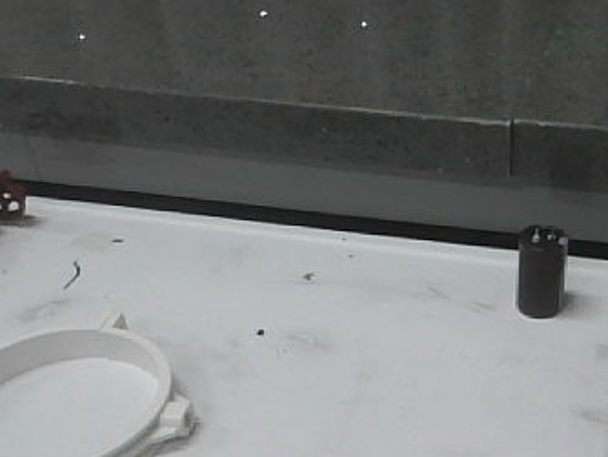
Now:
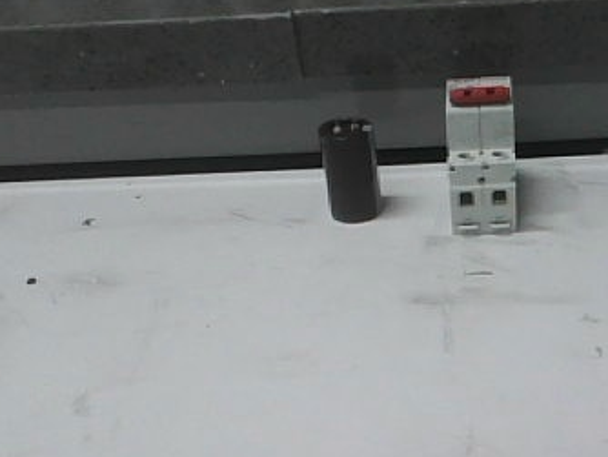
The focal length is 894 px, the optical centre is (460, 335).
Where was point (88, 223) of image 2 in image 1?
[308, 277]
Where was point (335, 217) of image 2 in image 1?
[520, 310]
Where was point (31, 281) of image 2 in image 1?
[260, 332]
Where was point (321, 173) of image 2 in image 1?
[512, 260]
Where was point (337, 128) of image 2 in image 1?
[536, 236]
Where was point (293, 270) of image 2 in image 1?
[479, 361]
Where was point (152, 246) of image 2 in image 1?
[359, 313]
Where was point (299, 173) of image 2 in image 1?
[492, 253]
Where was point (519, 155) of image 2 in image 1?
out of view
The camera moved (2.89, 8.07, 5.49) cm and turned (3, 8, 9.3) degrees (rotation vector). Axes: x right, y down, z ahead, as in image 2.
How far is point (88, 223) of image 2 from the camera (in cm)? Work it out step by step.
Match in image 1: (308, 277)
Lens distortion: small
With the camera's turn undone = (308, 277) rotated by (-3, -8, -9.3) degrees = (172, 359)
Parallax in y = 359 - 223 = 136 px
Pixels from centre = 359 - 335 = 24 px
Depth = (focal length * move down - pixels from centre * move ahead) / parallax = (894 * 8.07 - 24 * 5.49) / 136 = (7214.58 - 131.76) / 136 = 7082.82 / 136 = 52.1 cm
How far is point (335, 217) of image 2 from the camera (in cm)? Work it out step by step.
Match in image 1: (520, 310)
Lens distortion: small
With the camera's turn undone = (520, 310) rotated by (-3, -8, -9.3) degrees = (394, 357)
Parallax in y = 357 - 217 = 140 px
Pixels from centre = 357 - 335 = 22 px
Depth = (focal length * move down - pixels from centre * move ahead) / parallax = (894 * 8.07 - 22 * 5.49) / 140 = (7214.58 - 120.78) / 140 = 7093.8 / 140 = 50.7 cm
